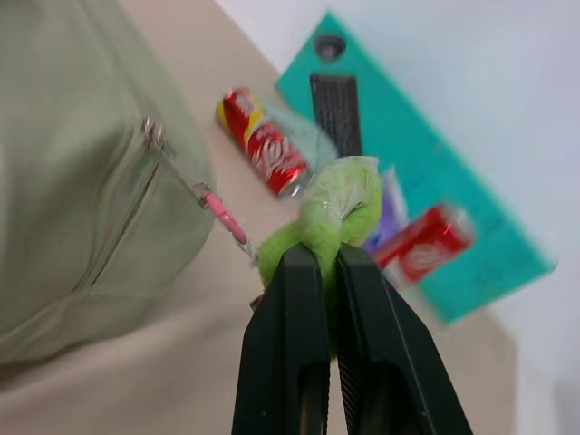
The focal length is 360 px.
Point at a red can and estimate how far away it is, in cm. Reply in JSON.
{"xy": [268, 149], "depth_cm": 41.5}
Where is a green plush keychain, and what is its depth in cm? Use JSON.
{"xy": [339, 212], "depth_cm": 9.6}
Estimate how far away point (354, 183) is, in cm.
10.9
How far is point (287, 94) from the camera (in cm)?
60.1
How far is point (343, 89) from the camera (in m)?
0.55
